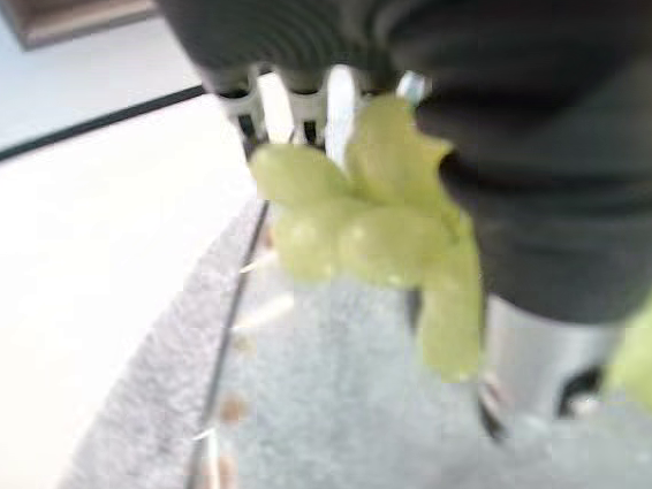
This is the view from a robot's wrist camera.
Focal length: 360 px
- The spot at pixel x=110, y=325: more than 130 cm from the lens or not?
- no
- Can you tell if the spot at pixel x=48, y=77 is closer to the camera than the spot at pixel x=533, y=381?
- no
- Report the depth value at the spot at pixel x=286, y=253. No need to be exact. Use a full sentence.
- Along the camera's viewing axis, the spot at pixel x=286, y=253 is 12 cm out.
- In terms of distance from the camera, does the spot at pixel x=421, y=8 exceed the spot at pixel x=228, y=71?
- no
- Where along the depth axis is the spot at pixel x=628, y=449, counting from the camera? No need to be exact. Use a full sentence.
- The depth of the spot at pixel x=628, y=449 is 11 cm.
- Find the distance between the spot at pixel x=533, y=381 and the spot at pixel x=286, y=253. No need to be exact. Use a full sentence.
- The distance separating the spot at pixel x=533, y=381 and the spot at pixel x=286, y=253 is roughly 8 cm.
